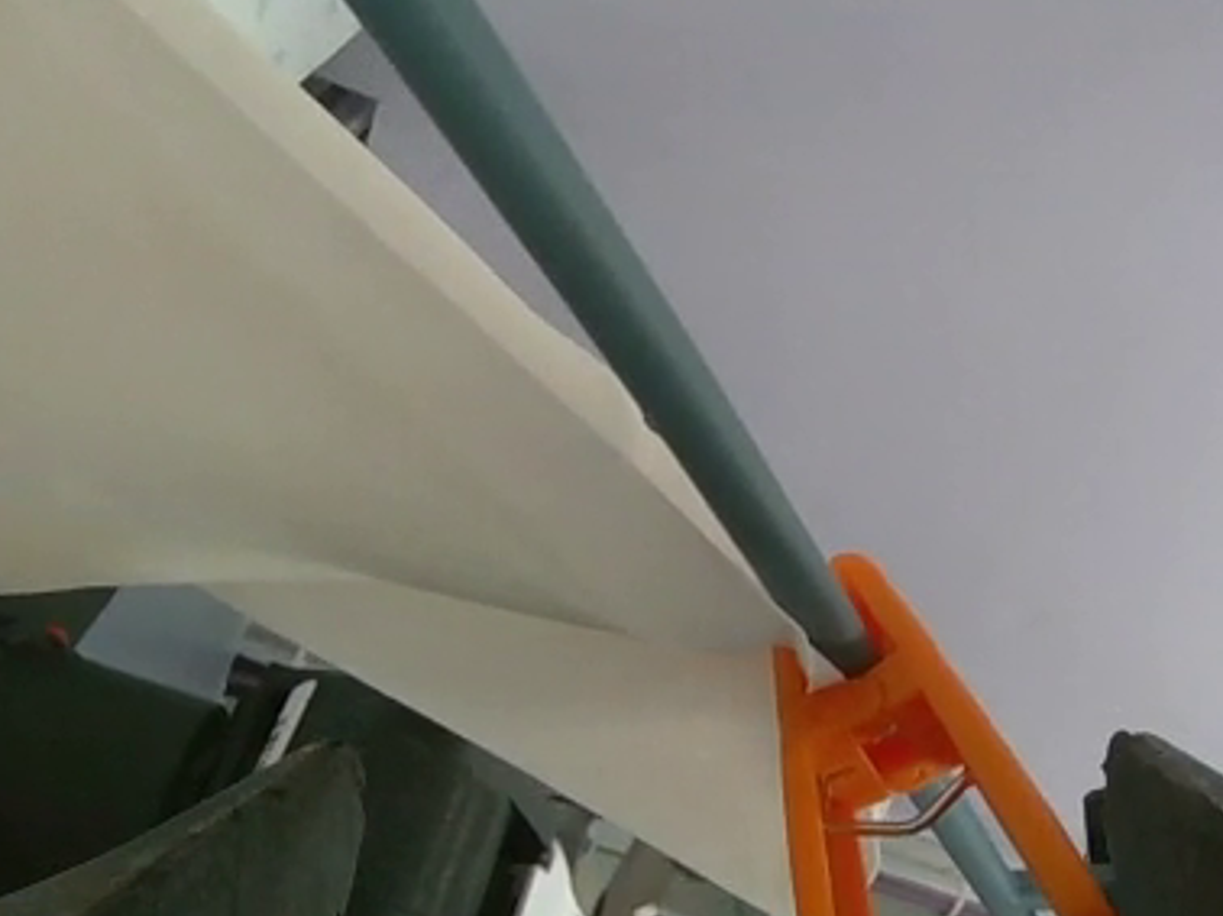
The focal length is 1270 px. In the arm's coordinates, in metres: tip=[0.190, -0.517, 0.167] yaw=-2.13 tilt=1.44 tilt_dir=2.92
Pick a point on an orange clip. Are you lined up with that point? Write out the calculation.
Orange clip: pixel (894, 726)
Going straight down, the gripper lands at: (703, 739)
Gap right in the image ≈ 0.016 m
Gap up in the image ≈ 0.011 m
Image right, in the arm's axes = (cos(yaw), sin(yaw)) = (cos(-2.13), sin(-2.13)) = (-0.531, -0.848)
Image up, in the arm's axes = (-sin(yaw), cos(yaw)) = (0.848, -0.531)
Move = gap right * image right + gap up * image up = 0.016 * (-0.531, -0.848) + 0.011 * (0.848, -0.531) = (0.001, -0.019) m
Goal = tip + move = (0.190, -0.517) + (0.001, -0.019) = (0.191, -0.536) m
Length of the move = sqrt(0.001^2 + (-0.019)^2) = 0.019 m
Lined up (within 0.02 m)? 0.019 < 0.02, so yes
